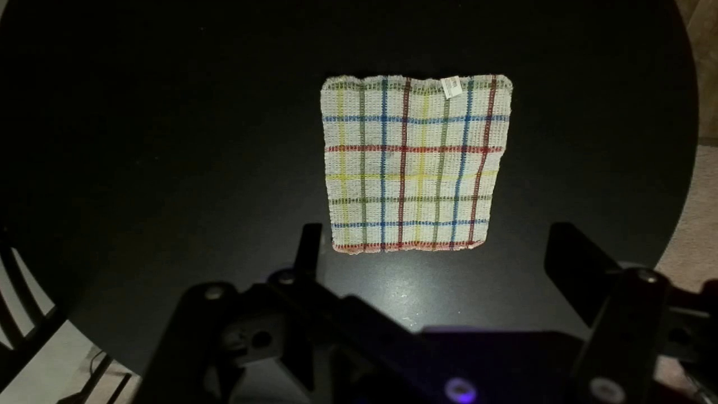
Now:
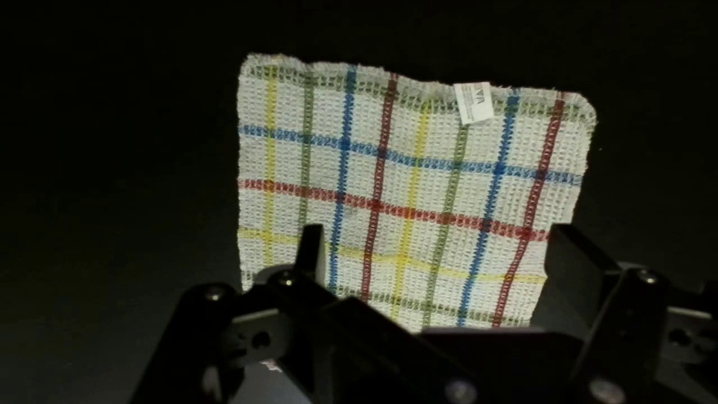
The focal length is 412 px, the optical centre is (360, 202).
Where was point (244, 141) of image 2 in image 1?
[326, 125]
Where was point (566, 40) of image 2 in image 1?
[494, 49]
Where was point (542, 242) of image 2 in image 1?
[493, 152]
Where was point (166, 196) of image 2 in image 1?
[279, 165]
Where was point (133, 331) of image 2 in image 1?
[261, 251]
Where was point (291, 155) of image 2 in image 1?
[354, 128]
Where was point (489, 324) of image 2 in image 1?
[471, 202]
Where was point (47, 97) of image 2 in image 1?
[199, 118]
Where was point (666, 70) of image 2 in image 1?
[542, 57]
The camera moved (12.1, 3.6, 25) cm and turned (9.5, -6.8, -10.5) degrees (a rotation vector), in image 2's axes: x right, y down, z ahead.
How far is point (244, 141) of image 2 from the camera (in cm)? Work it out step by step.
Same point in image 1: (326, 125)
Lens distortion: small
Without the rotation = (326, 125) rotated by (-9.5, 6.8, 10.5) degrees = (383, 194)
Parallax in x = 383 - 244 = 139 px
Pixels from centre = 383 - 360 = 23 px
Depth = (focal length · move right - pixels from centre · move ahead) / parallax = (412 · 12.1 - 23 · 25) / 139 = (4985.2 - 575) / 139 = 4410.2 / 139 = 31.7 cm
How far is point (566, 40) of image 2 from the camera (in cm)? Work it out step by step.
Same point in image 1: (494, 49)
Lens distortion: small
Without the rotation = (494, 49) rotated by (-9.5, 6.8, 10.5) degrees = (563, 148)
Parallax in y = 148 - 40 = 108 px
Pixels from centre = 148 - 202 = -54 px
Depth = (focal length · move down - pixels from centre · move ahead) / parallax = (412 · 3.6 - (-54) · 25) / 108 = (1483.2 - (-1350)) / 108 = 2833.2 / 108 = 26.2 cm
